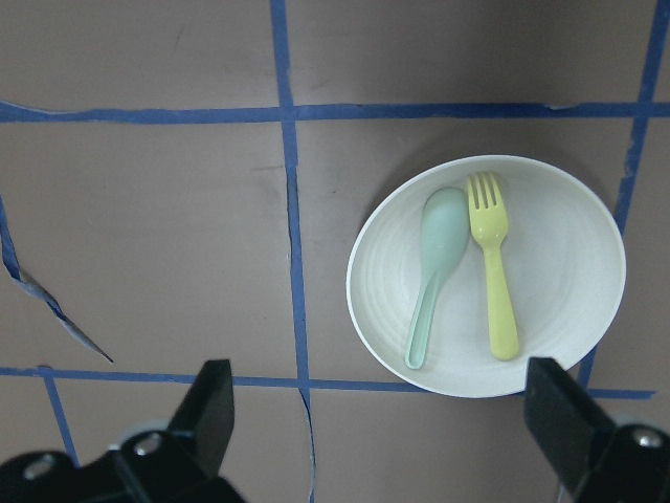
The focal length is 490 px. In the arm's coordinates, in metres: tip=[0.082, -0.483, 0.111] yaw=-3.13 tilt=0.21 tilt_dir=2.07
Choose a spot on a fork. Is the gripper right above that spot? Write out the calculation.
Fork: at (489, 224)
Spot straight below the gripper: (339, 203)
Gap right in the image ≈ 0.098 m
Gap up in the image ≈ -0.013 m
Image right, in the arm's axes = (cos(yaw), sin(yaw)) = (cos(-3.13), sin(-3.13)) = (-1.000, -0.012)
Image up, in the arm's axes = (-sin(yaw), cos(yaw)) = (0.012, -1.000)
Move = gap right · image right + gap up · image up = 0.098 · (-1.000, -0.012) + (-0.013) · (0.012, -1.000) = (-0.098, 0.012) m
Target = tip + move = (0.082, -0.483) + (-0.098, 0.012) = (-0.016, -0.471) m
Distance to move = √((-0.098)² + 0.012²) = 0.099 m
Lined up (within 0.02 m)? 0.099 ≥ 0.02, so no
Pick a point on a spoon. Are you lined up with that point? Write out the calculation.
Spoon: at (445, 222)
Spot straight below the gripper: (339, 203)
Gap right in the image ≈ 0.069 m
Gap up in the image ≈ -0.011 m
Image right, in the arm's axes = (cos(yaw), sin(yaw)) = (cos(-3.13), sin(-3.13)) = (-1.000, -0.012)
Image up, in the arm's axes = (-sin(yaw), cos(yaw)) = (0.012, -1.000)
Move = gap right · image right + gap up · image up = 0.069 · (-1.000, -0.012) + (-0.011) · (0.012, -1.000) = (-0.069, 0.010) m
Target = tip + move = (0.082, -0.483) + (-0.069, 0.010) = (0.013, -0.473) m
Distance to move = √((-0.069)² + 0.010²) = 0.070 m
Lined up (within 0.02 m)? 0.070 ≥ 0.02, so no
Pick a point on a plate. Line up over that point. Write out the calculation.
Plate: at (563, 257)
Spot straight below the gripper: (339, 203)
Gap right in the image ≈ 0.154 m
Gap up in the image ≈ -0.040 m
Image right, in the arm's axes = (cos(yaw), sin(yaw)) = (cos(-3.13), sin(-3.13)) = (-1.000, -0.012)
Image up, in the arm's axes = (-sin(yaw), cos(yaw)) = (0.012, -1.000)
Move = gap right · image right + gap up · image up = 0.154 · (-1.000, -0.012) + (-0.040) · (0.012, -1.000) = (-0.154, 0.038) m
Target = tip + move = (0.082, -0.483) + (-0.154, 0.038) = (-0.072, -0.445) m
Distance to move = √((-0.154)² + 0.038²) = 0.159 m
Lined up already (within 0.02 m)? 0.159 ≥ 0.02, so no
